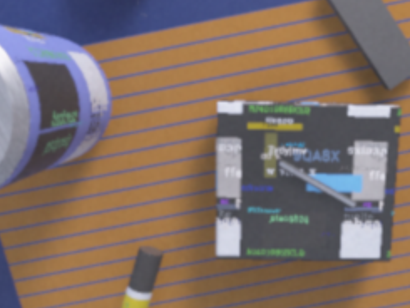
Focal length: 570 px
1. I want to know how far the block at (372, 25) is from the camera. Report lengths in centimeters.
29.6cm
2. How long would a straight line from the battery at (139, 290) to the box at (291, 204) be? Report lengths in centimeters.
10.2cm
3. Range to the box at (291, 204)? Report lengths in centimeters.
28.6cm
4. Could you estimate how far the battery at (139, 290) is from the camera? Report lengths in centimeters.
32.3cm
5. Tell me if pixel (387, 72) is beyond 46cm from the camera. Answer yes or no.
No
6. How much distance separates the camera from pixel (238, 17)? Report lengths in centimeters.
31.4cm
